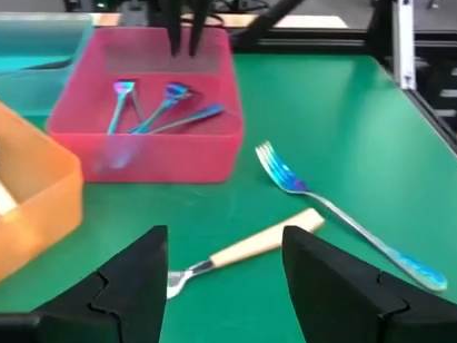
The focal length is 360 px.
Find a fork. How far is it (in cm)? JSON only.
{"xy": [284, 177], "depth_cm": 37.9}
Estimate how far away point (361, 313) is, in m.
0.065
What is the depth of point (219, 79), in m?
0.515
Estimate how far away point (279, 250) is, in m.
0.318
